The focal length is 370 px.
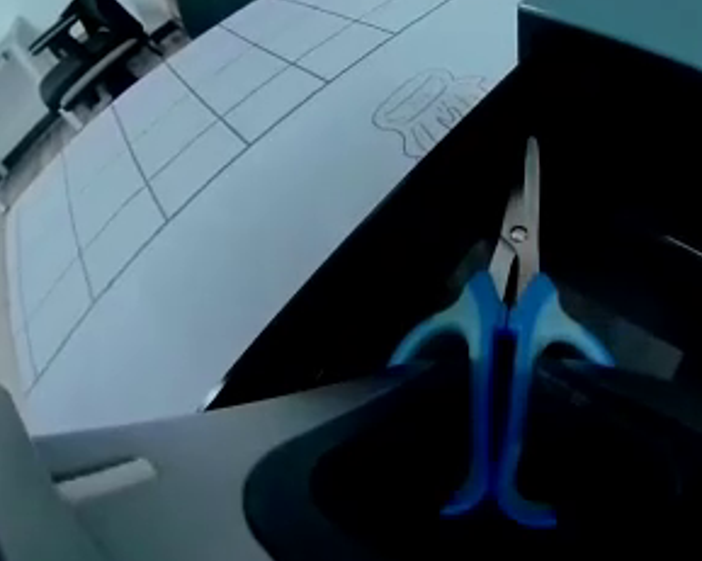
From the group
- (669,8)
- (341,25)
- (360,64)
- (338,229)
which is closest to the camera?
(669,8)

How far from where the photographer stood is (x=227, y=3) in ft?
2.145

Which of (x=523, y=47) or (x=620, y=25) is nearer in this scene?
(x=620, y=25)

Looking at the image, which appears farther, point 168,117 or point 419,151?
point 168,117

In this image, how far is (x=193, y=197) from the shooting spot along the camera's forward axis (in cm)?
23.6

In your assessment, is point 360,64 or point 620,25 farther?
point 360,64

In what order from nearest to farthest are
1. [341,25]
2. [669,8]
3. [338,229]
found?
[669,8]
[338,229]
[341,25]

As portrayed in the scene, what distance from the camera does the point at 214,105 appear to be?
0.276m

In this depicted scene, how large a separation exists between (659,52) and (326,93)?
8.13 inches

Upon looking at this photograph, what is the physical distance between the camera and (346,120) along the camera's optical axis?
0.219 metres

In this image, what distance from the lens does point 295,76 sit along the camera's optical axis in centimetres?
25.9

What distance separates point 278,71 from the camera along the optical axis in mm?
269

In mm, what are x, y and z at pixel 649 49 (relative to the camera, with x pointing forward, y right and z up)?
(83, 102, 80)

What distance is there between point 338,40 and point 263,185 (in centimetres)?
14.6

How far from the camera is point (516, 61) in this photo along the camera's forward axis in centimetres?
19.4

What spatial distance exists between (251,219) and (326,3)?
244 mm

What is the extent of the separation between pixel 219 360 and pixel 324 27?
0.267 metres

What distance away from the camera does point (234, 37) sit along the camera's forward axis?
32.5 centimetres

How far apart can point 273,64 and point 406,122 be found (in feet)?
0.481

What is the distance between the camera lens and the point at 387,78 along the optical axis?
22.4cm

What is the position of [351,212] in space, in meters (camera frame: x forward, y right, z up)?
(0.189, -0.001, 0.034)

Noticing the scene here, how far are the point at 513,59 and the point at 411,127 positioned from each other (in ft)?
0.293

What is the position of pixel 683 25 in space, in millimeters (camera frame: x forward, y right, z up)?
(79, 124, 97)
